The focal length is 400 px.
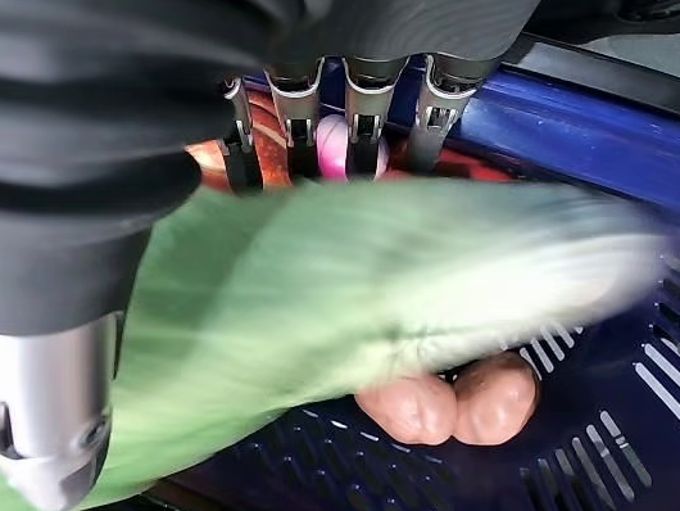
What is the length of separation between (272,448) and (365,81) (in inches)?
11.67

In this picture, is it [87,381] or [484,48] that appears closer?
[87,381]

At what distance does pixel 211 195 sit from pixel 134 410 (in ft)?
0.173

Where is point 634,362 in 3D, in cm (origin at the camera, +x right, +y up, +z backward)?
(21.5, -7.9, -30.3)

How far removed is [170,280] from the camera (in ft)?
0.315

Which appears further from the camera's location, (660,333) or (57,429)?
(660,333)

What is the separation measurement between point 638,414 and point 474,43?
31.0 centimetres

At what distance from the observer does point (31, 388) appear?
0.053m

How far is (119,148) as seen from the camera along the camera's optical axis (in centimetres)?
4.5

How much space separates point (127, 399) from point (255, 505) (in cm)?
23.8

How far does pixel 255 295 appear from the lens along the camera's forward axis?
0.323 feet

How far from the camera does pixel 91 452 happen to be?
6.7 cm

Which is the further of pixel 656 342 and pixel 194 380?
pixel 656 342

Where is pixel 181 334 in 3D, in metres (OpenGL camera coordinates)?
(-0.038, -0.019, -0.096)

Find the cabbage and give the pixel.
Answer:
(358, 285)

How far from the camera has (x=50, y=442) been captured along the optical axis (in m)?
0.058

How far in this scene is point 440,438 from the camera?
1.129 ft

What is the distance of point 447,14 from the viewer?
7.9 centimetres
